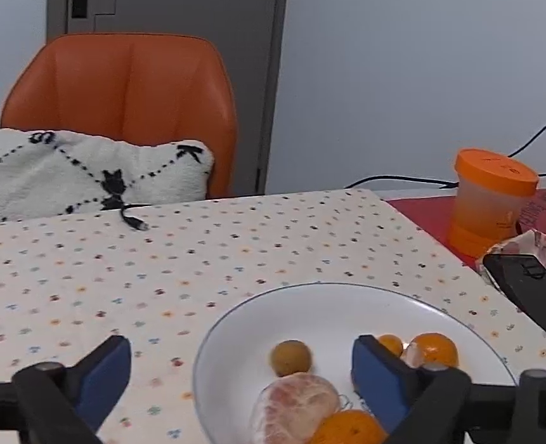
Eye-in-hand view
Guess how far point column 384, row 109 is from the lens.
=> Close to 130.8 cm.
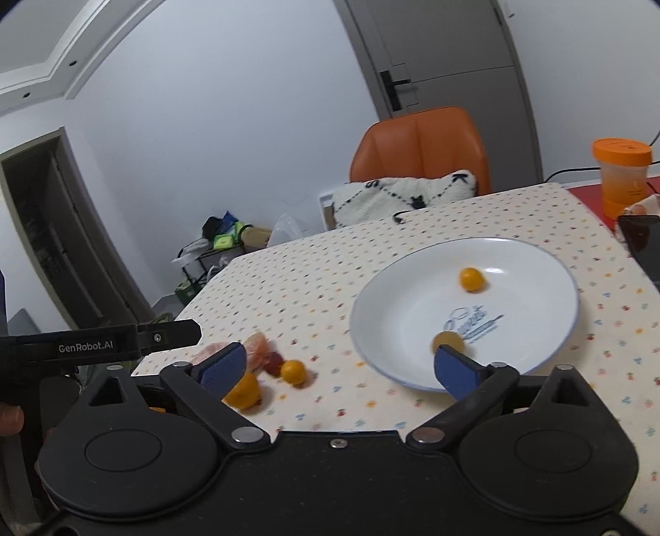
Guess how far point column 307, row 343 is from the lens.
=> Close to 33.5 cm.
